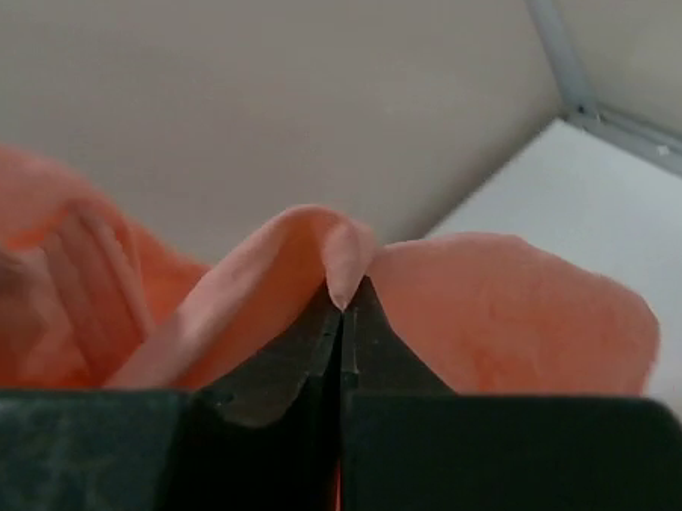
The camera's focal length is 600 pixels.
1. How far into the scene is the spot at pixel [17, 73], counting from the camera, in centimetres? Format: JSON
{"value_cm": 50}
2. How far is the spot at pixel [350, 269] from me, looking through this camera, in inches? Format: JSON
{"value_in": 5}
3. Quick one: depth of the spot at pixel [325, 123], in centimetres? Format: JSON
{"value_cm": 65}
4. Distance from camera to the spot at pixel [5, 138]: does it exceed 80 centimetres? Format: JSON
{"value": false}
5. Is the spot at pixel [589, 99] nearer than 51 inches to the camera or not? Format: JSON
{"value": true}
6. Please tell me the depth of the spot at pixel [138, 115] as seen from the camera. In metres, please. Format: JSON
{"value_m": 0.56}
